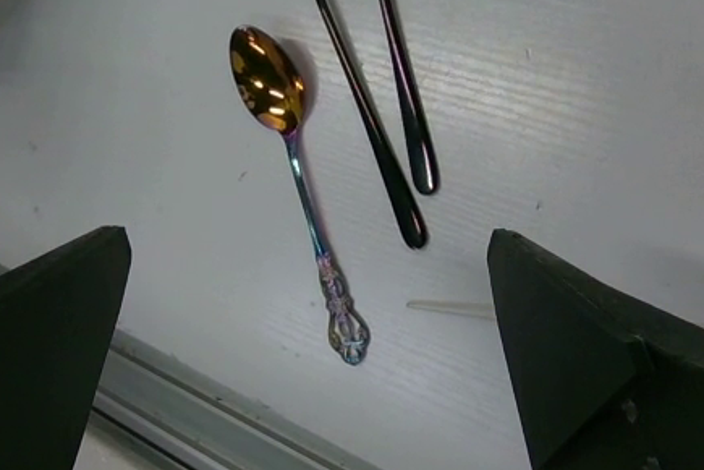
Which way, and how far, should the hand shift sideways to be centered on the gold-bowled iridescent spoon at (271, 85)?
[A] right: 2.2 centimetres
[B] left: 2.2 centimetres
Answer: B
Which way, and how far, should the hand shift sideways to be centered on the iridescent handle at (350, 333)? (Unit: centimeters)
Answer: right: 1.5 centimetres
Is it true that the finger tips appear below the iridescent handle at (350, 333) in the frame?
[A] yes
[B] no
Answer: B
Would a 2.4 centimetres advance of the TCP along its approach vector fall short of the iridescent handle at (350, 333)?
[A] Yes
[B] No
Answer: A
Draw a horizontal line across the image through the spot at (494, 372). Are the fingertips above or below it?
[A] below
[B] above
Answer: B
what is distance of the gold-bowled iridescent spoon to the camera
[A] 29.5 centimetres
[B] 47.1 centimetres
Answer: A
